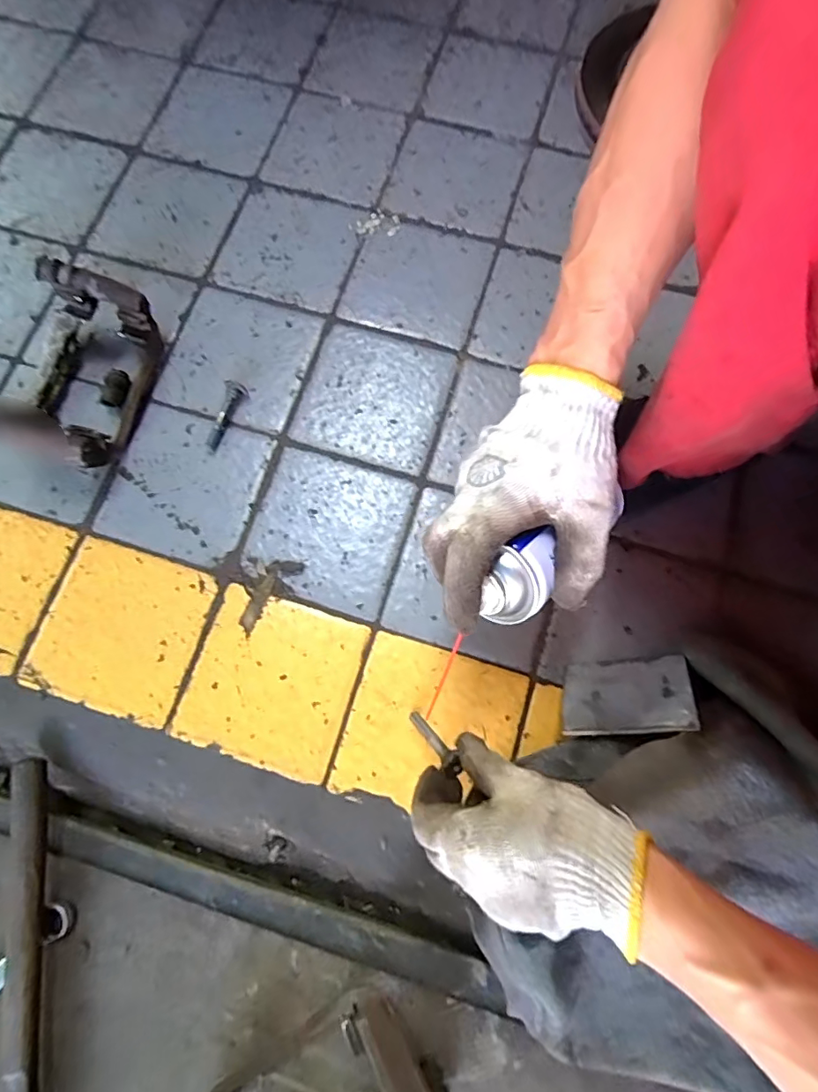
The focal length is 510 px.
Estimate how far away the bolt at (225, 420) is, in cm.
52.7
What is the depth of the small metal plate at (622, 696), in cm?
41.8
